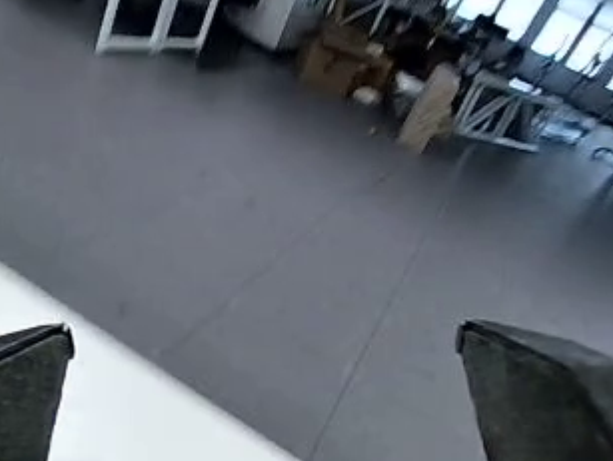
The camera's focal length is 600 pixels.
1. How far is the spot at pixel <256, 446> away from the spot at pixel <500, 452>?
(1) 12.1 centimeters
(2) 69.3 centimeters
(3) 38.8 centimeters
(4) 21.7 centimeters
(3) 38.8 centimeters
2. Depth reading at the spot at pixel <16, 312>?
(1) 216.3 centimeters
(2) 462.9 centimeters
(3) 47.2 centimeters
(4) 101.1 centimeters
(3) 47.2 centimeters
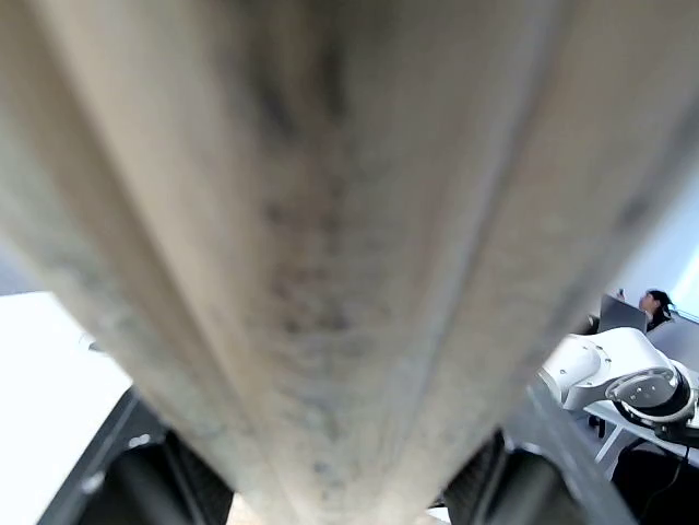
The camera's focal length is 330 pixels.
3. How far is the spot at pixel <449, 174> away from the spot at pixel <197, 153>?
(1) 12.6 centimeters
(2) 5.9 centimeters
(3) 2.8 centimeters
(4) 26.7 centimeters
(3) 2.8 centimeters
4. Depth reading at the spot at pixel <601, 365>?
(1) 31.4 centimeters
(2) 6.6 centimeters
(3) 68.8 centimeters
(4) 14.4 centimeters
(1) 31.4 centimeters
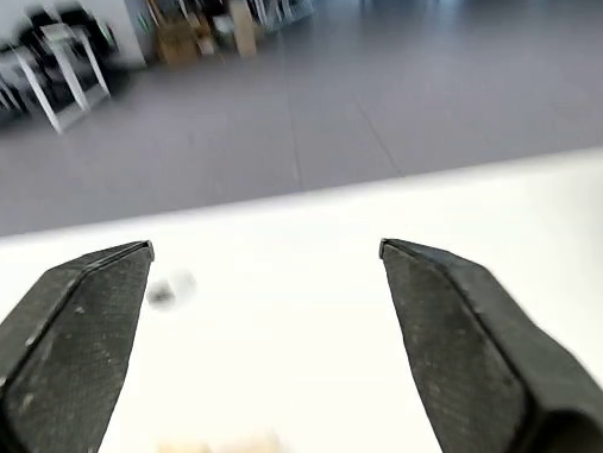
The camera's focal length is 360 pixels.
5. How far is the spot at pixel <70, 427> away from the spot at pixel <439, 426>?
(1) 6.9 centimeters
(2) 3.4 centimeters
(1) 6.9 centimeters
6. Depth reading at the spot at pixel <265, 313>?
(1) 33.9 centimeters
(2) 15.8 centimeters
(1) 33.9 centimeters
